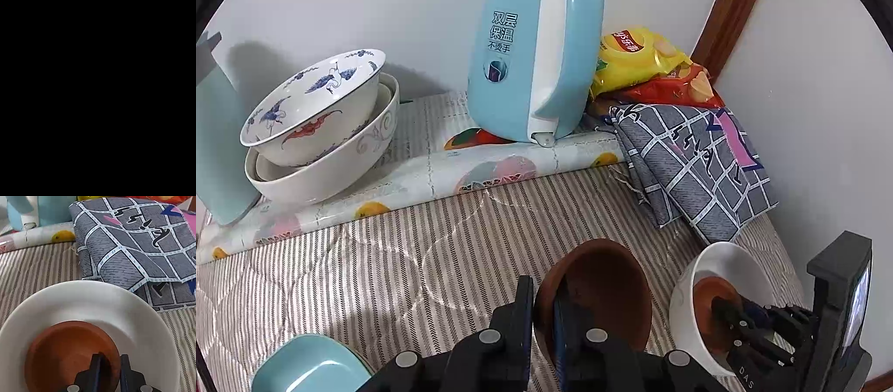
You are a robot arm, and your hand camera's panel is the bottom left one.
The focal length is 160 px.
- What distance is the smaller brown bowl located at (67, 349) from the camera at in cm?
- 11.4 cm.
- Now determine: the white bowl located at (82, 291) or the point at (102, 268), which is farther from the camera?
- The point at (102, 268).
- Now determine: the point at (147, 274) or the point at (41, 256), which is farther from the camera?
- The point at (41, 256).
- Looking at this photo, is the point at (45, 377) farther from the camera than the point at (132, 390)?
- Yes.
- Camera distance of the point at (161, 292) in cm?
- 17.7 cm.
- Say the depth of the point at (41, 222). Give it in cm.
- 24.5 cm.
